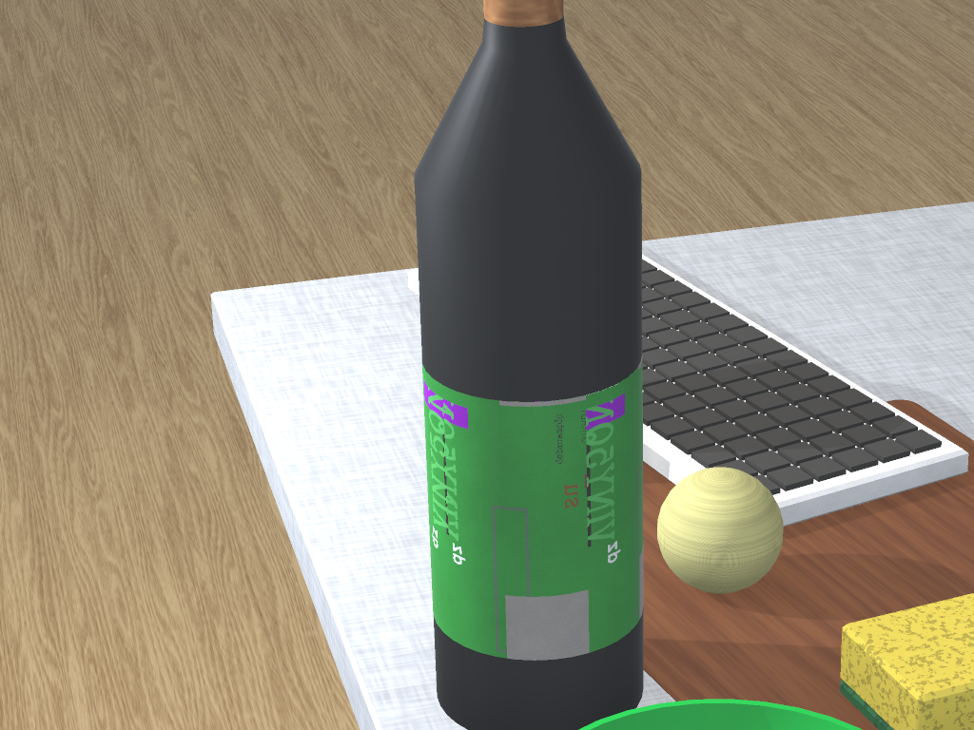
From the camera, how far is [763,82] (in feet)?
14.36

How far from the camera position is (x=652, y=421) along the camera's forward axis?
1248 millimetres

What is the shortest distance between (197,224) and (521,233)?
115.69 inches

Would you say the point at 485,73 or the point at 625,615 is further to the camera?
the point at 625,615

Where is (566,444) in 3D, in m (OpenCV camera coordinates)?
(0.031, 0.031, 0.958)

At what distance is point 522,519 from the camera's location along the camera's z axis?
97.0 centimetres

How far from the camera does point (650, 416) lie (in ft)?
4.10

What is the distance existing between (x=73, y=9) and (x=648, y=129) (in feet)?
4.51

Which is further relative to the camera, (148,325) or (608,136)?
(148,325)

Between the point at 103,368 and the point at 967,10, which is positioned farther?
the point at 967,10

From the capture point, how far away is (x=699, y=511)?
3.579 feet

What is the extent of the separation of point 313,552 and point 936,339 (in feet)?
1.31

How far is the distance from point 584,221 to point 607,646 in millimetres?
187

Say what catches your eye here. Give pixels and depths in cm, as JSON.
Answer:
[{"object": "ball", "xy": [720, 529], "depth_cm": 108.7}]

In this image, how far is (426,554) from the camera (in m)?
1.16

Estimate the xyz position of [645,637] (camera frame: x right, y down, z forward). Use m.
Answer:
(0.070, 0.120, 1.087)

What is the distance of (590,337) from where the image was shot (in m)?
0.94

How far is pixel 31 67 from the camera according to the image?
458.7 centimetres
